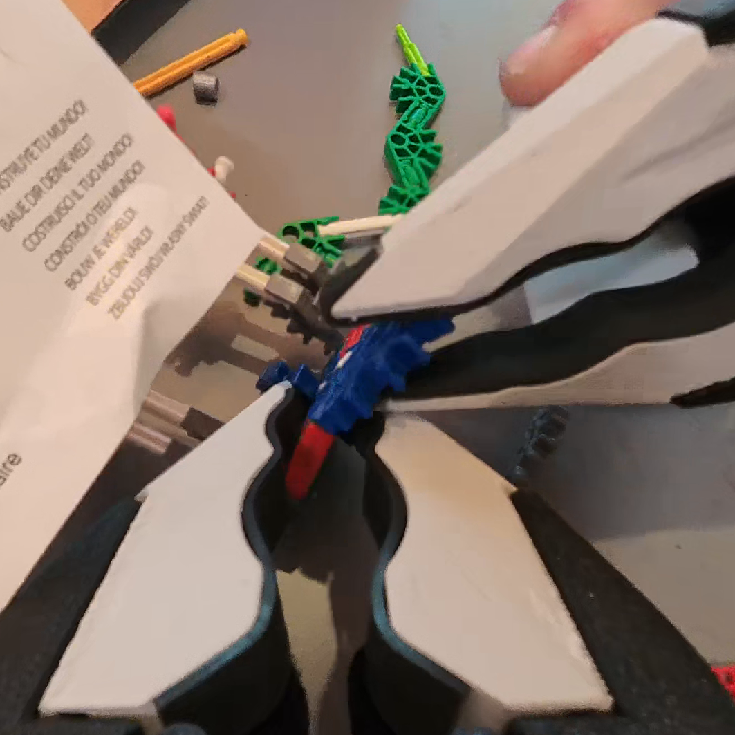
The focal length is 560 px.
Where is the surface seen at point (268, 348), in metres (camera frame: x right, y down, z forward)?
(-0.035, -0.005, 0.192)

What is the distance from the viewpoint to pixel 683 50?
0.265ft

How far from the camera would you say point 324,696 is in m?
0.142

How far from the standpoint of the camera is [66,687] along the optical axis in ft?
0.190

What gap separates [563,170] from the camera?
87 mm

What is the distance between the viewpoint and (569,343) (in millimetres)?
111

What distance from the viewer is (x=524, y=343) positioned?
113mm

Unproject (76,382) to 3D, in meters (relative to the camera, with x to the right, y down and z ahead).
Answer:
(-0.044, 0.003, 0.082)

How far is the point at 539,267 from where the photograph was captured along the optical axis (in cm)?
9.5

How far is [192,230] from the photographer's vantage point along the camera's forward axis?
0.333ft

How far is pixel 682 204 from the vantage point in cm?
9.2

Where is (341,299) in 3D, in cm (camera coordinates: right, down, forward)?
(-0.5, -1.1, 10.2)
